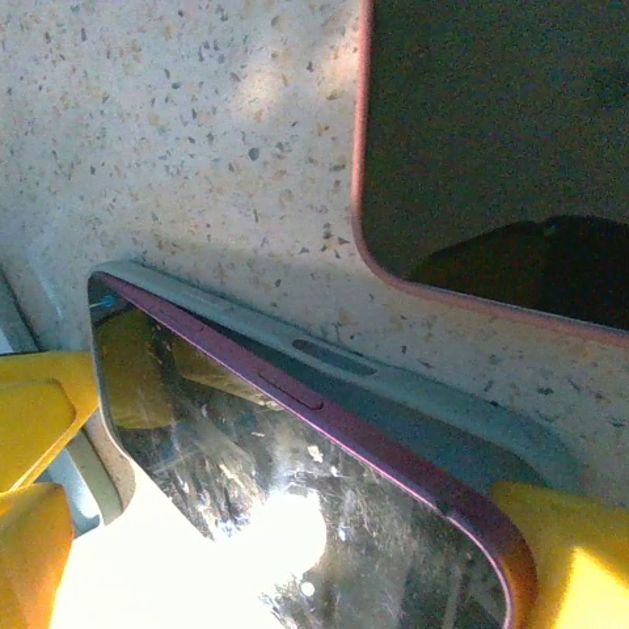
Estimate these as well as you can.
Q: Gripper needs to go left or right to reach the purple phone at pixel (368, 537)?
A: right
Q: In the gripper frame, how far must I translate up or down so I'm aligned with the purple phone at pixel (368, 537)?
A: 0.4 cm down
